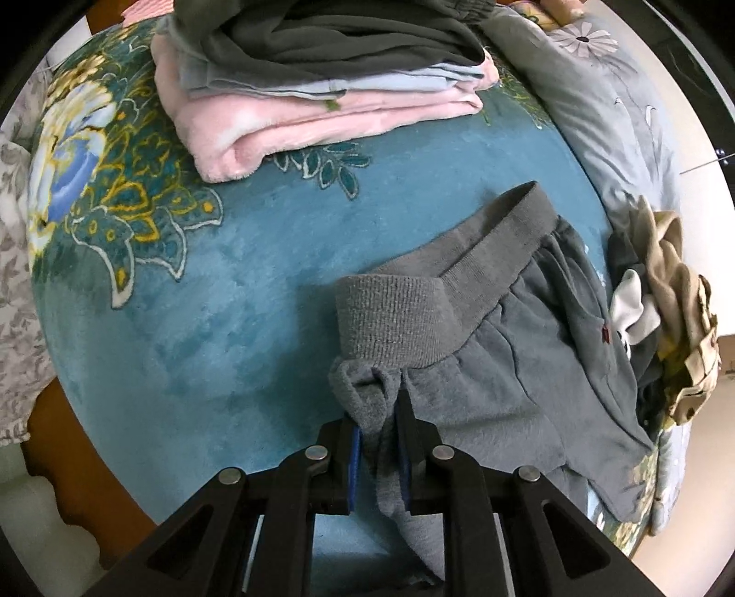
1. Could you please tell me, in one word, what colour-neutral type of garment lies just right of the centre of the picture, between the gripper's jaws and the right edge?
Pants
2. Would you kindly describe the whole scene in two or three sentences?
A two-fingered black gripper reaches in from the bottom of the view over a surface covered with a blue floral fabric. A grey garment with a wide ribbed waistband lies near the middle, and a stack of folded items in pink, light blue and dark grey sits at the top. More fabric items, including a light grey one with a flower design and some tan and black pieces, are bunched along the right side.
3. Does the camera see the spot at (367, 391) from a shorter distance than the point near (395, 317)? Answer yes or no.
Yes
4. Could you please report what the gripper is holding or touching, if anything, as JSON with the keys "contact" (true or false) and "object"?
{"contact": true, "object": "grey pants"}
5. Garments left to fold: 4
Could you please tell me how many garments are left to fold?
There are 4 garments left to fold.
